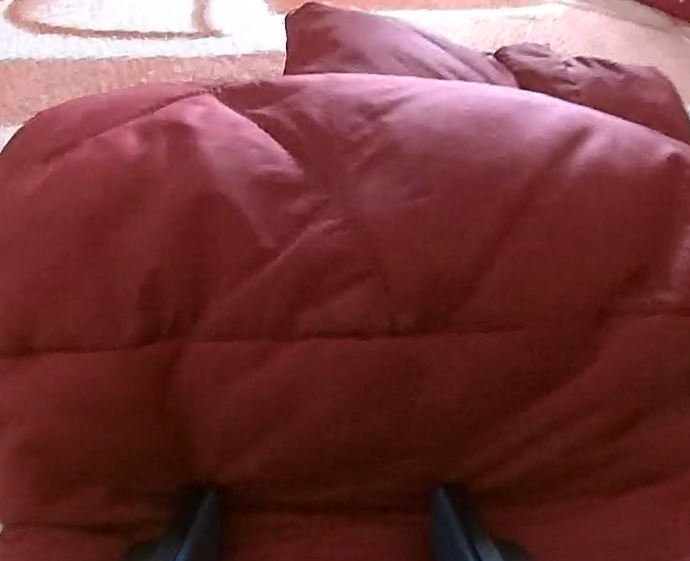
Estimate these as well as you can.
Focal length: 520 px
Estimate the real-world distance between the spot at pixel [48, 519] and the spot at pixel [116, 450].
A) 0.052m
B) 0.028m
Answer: B) 0.028m
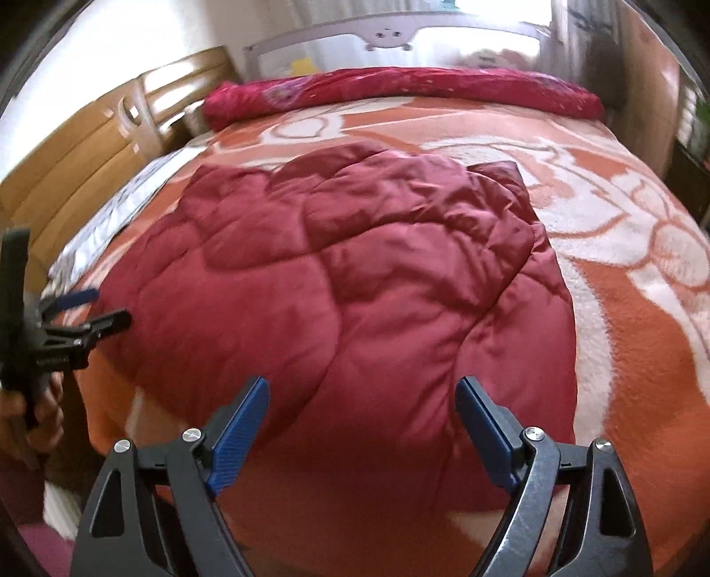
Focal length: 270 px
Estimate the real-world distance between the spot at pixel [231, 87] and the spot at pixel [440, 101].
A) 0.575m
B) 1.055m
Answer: B) 1.055m
